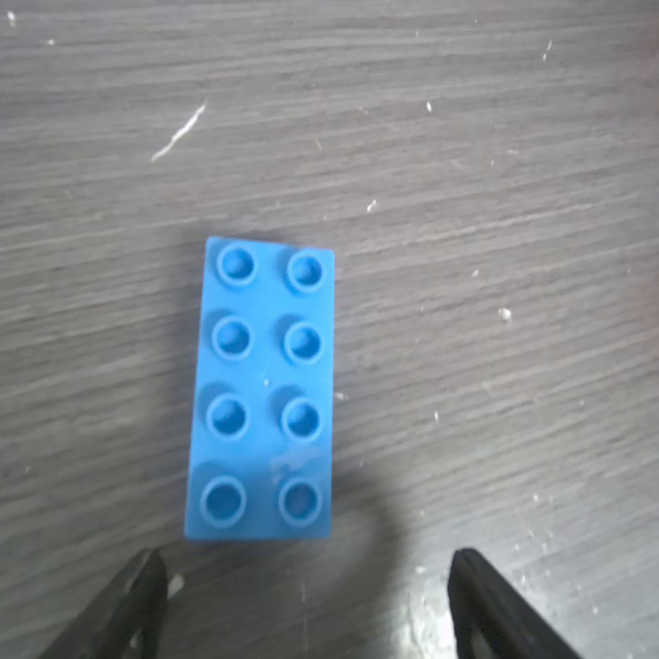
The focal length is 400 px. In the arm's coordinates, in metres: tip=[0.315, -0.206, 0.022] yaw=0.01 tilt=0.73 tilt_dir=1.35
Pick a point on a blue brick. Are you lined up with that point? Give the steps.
Blue brick: pixel (263, 399)
Spot straight below the gripper: (293, 565)
Gap right in the image ~ -0.010 m
Gap up in the image ~ 0.038 m
Image right, in the arm's axes = (cos(yaw), sin(yaw)) = (cos(0.01), sin(0.01)) = (1.000, 0.010)
Image up, in the arm's axes = (-sin(yaw), cos(yaw)) = (-0.010, 1.000)
Move = gap right * image right + gap up * image up = -0.010 * (1.000, 0.010) + 0.038 * (-0.010, 1.000) = (-0.010, 0.038) m
New position = tip + move = (0.315, -0.206) + (-0.010, 0.038) = (0.305, -0.168) m
Length of the move = sqrt((-0.010)**2 + 0.038**2) = 0.039 m
Lined up (within 0.02 m)? 0.039 >= 0.02, so no
